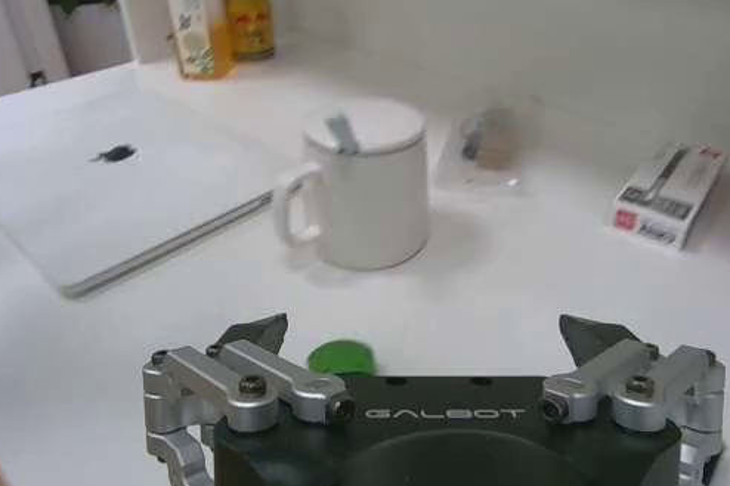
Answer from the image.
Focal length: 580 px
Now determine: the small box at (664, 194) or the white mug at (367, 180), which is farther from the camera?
Probably the small box.
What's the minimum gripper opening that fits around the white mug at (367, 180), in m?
I'd estimate 0.104 m.
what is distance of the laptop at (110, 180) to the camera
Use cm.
50.2 cm from the camera.
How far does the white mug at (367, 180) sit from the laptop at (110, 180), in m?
The distance is about 0.262 m.
